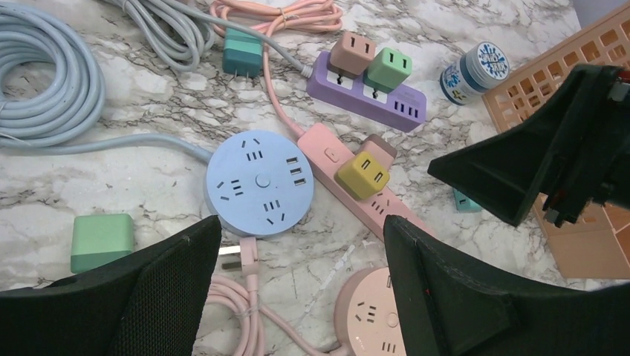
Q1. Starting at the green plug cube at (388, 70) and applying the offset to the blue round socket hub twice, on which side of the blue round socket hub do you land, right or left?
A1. left

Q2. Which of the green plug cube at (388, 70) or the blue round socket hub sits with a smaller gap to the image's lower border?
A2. the blue round socket hub

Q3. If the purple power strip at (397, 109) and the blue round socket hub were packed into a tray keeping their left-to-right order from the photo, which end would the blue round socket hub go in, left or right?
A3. left

